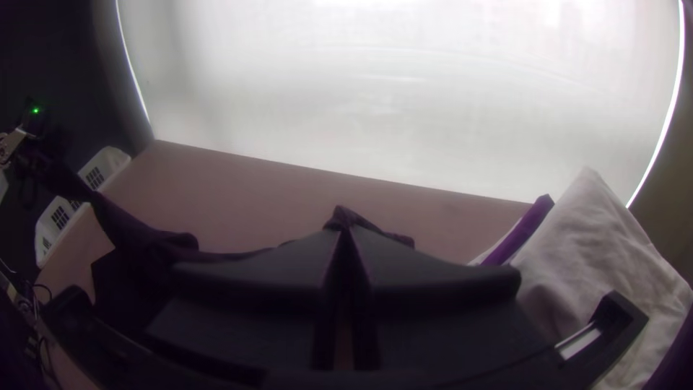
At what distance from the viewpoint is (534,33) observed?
302mm

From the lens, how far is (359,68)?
476mm

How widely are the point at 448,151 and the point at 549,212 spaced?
35.1 centimetres

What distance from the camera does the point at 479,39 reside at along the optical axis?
14.08 inches

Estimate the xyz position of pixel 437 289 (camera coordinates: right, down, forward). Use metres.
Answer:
(0.015, 0.021, 0.036)

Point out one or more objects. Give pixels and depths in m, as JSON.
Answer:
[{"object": "bright blind", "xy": [405, 94], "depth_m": 0.473}]

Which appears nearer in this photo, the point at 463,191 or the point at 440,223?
the point at 440,223

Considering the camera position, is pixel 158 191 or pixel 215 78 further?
pixel 215 78

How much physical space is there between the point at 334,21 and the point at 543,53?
41.2 centimetres

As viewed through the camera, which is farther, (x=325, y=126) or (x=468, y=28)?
(x=325, y=126)

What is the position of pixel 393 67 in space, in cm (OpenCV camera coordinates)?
(9.1, -19.1, 45.1)

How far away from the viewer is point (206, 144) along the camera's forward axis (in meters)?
0.788

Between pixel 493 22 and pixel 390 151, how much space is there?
355mm

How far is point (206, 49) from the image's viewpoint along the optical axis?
0.558 meters

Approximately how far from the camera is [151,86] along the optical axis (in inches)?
28.83

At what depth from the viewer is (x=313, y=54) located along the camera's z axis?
49.0 cm

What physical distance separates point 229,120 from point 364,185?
0.485 metres

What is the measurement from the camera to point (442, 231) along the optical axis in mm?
337
